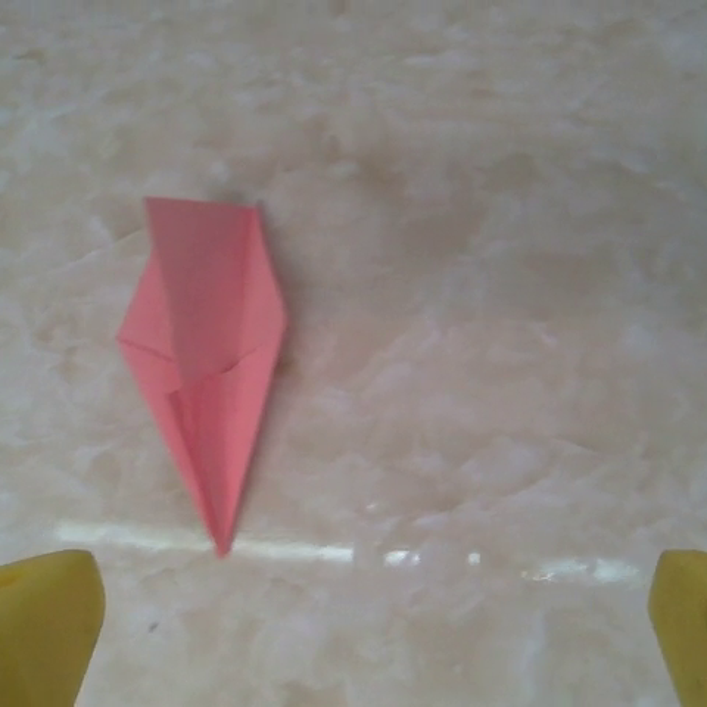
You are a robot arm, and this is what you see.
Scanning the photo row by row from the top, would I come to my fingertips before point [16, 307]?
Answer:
no
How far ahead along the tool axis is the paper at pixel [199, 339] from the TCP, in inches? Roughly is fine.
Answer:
about 9 in
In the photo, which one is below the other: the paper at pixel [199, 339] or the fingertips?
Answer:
the fingertips
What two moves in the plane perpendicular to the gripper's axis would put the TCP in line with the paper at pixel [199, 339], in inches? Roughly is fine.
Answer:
left 4 in / down 2 in
